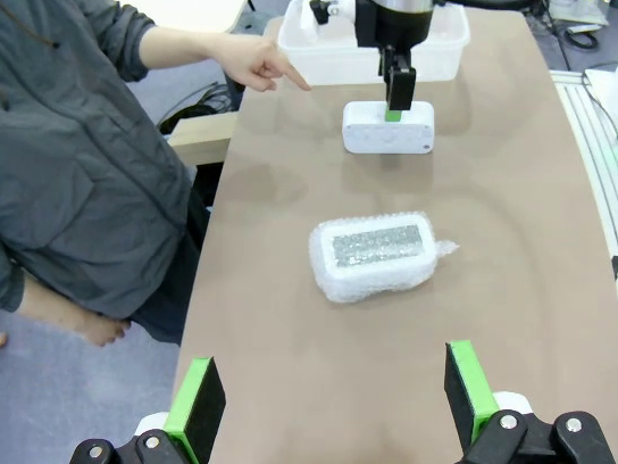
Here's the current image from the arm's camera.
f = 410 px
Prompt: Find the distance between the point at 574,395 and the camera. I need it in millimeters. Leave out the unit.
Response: 400

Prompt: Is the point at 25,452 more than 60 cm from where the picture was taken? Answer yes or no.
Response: yes

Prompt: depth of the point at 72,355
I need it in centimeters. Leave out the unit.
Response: 165.5

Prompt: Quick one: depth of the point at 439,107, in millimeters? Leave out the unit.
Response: 661

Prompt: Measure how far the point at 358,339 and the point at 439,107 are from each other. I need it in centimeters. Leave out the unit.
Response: 41.5

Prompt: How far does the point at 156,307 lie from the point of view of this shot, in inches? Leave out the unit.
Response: 30.1

